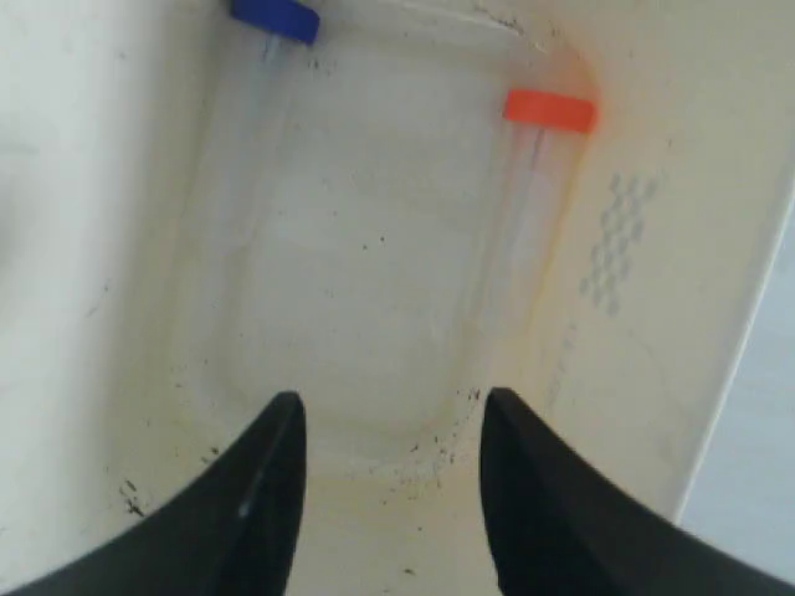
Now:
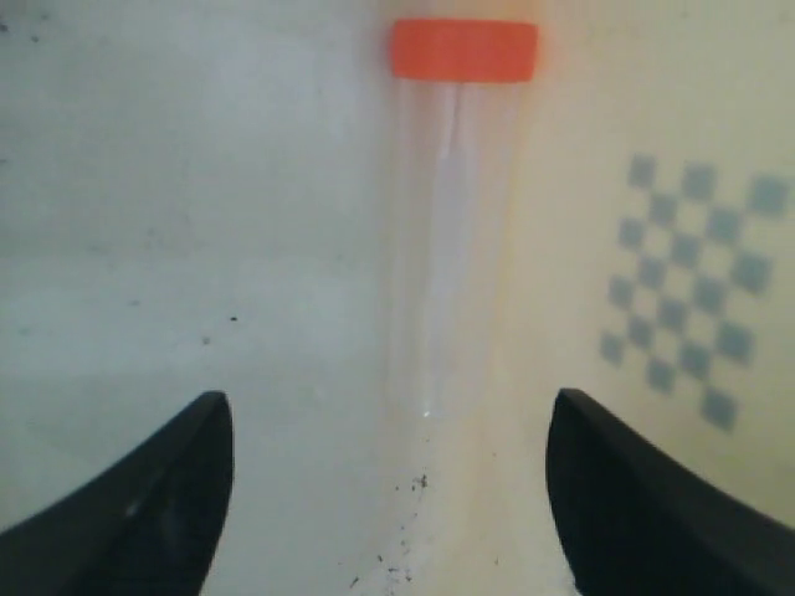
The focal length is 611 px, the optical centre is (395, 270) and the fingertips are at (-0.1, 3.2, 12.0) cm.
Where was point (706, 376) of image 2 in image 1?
[612, 290]
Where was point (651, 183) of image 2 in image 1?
[616, 188]
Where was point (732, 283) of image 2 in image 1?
[630, 237]
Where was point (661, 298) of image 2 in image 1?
[606, 252]
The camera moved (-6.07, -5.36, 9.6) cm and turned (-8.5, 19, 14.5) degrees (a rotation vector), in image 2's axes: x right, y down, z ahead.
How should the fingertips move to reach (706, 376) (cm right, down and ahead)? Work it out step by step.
Same point in image 1: (612, 290)
Lens distortion: small
With the camera's turn undone = (612, 290) rotated by (8.5, -19, -14.5) degrees = (391, 173)
Parallax in x = 391 - 706 = -315 px
Pixels from centre = 391 - 395 = -4 px
Depth = (focal length * move right - pixels from centre * move ahead) / parallax = (611 * (-6.07) - (-4) * 9.6) / (-315) = (-3708.77 - (-38.4)) / (-315) = -3670.37 / (-315) = 11.7 cm
Right of the camera = (x - centre x) * depth / focal length = (706 - 395) * 11.7 / 611 = 6.0 cm
Down from the camera = (y - centre y) * depth / focal length = (376 - 270) * 11.7 / 611 = 2.0 cm
Offset = (right, down, depth) - fingertips = (6.0, 2.0, 11.7) - (-0.1, 3.2, 12.0) = (6.1, -1.2, -0.3) cm
If I closed now, would that point be between the fingertips? no
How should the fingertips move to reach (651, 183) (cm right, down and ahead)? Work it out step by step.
Same point in image 1: (616, 188)
Lens distortion: small
With the camera's turn undone = (616, 188) rotated by (8.5, -19, -14.5) degrees = (372, 73)
Parallax in x = 372 - 651 = -279 px
Pixels from centre = 372 - 395 = -23 px
Depth = (focal length * move right - pixels from centre * move ahead) / parallax = (611 * (-6.07) - (-23) * 9.6) / (-279) = (-3708.77 - (-220.8)) / (-279) = -3487.97 / (-279) = 12.5 cm
Right of the camera = (x - centre x) * depth / focal length = (651 - 395) * 12.5 / 611 = 5.2 cm
Down from the camera = (y - centre y) * depth / focal length = (183 - 270) * 12.5 / 611 = -1.8 cm
Offset = (right, down, depth) - fingertips = (5.2, -1.8, 12.5) - (-0.1, 3.2, 12.0) = (5.3, -5.0, 0.5) cm
If I closed now, would that point be between the fingertips? no
